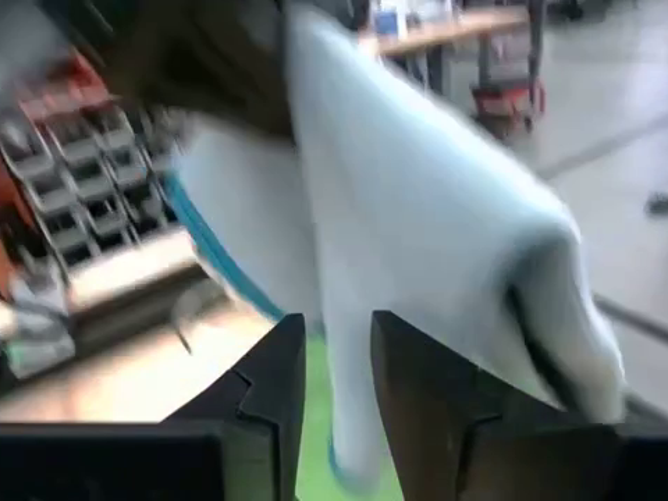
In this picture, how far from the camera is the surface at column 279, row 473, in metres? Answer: 0.062 metres.
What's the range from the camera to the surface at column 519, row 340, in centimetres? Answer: 10.7 centimetres.
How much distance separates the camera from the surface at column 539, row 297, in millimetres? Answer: 102 millimetres.
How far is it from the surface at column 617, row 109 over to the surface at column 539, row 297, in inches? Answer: 151.8 inches.
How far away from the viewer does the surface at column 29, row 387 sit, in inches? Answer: 14.3 inches.
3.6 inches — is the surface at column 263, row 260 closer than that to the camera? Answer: Nope.
